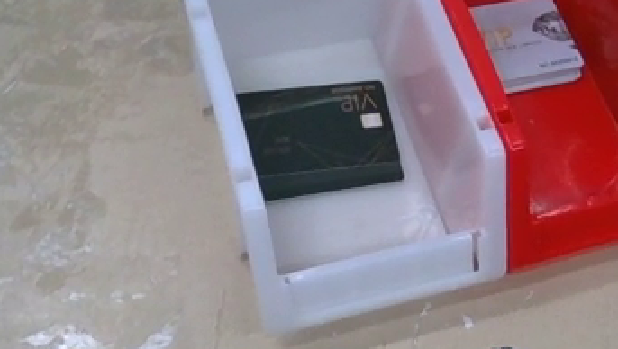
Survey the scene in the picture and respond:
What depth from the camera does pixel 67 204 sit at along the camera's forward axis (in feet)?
1.324

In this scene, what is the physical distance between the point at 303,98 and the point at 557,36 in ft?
0.518

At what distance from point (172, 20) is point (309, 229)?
156 millimetres

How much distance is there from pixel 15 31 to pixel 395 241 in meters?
0.249

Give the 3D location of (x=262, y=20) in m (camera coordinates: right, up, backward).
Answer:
(-0.025, 0.081, -0.417)

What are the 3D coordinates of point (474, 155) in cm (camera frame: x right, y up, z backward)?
(7.5, 0.8, -35.3)

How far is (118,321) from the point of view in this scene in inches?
14.77

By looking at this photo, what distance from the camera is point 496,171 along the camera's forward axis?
347mm

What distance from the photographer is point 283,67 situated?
447 mm

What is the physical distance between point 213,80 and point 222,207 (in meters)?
0.083

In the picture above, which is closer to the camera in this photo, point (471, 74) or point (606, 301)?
point (471, 74)

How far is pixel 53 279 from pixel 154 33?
0.520ft

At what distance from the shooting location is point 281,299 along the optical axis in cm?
34.1

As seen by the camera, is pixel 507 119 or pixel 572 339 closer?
pixel 507 119

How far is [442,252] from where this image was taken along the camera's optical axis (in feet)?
1.167

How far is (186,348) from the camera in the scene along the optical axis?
1.216ft

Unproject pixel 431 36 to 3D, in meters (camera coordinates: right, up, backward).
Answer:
(0.059, 0.066, -0.377)

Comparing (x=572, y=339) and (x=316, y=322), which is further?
(x=572, y=339)

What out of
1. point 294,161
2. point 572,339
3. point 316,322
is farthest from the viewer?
point 294,161

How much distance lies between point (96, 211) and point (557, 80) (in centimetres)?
27.1

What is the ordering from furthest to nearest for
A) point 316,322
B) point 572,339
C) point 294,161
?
point 294,161 → point 572,339 → point 316,322

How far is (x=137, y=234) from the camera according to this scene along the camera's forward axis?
0.398m

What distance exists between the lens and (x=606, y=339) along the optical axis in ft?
1.268
